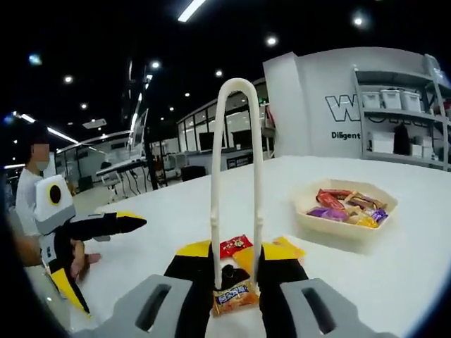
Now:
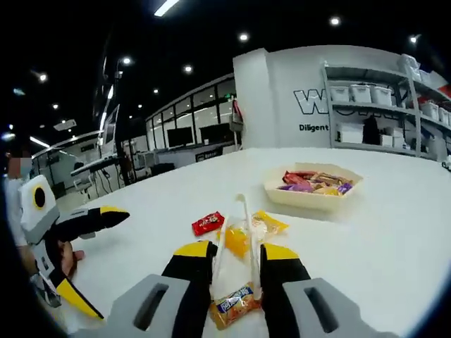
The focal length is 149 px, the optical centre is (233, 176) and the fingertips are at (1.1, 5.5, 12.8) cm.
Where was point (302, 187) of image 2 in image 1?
[336, 214]
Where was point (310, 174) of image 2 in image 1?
[344, 194]
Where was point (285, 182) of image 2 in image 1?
[319, 202]
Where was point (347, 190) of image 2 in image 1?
[382, 218]
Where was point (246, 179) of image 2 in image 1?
[276, 193]
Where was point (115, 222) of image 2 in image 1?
[131, 227]
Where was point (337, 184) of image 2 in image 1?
[371, 209]
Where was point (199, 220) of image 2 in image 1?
[223, 242]
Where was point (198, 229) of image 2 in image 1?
[222, 252]
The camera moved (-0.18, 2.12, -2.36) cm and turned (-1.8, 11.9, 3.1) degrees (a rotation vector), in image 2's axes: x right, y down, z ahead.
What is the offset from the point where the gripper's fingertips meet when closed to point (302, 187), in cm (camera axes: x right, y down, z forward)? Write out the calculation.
In image 1: (336, 214)
Lens distortion: too large to triangulate
Estimated depth ≈ 21.1 cm
Right of the camera ≈ 10.6 cm
Down from the camera ≈ 1.7 cm
From the fingertips = (right, down, depth) - fingertips = (10.6, 1.7, 21.1) - (1.1, 5.5, 12.8) = (9.5, -3.8, 8.3) cm
Is that point where the fingertips would close? no
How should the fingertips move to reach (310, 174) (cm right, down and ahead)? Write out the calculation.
In image 1: (344, 194)
Lens distortion: too large to triangulate
Estimated depth ≈ 30.5 cm
Right of the camera ≈ 17.3 cm
Down from the camera ≈ -0.5 cm
From the fingertips = (right, down, depth) - fingertips = (17.3, -0.5, 30.5) - (1.1, 5.5, 12.8) = (16.2, -6.0, 17.7) cm
Is that point where the fingertips would close? no
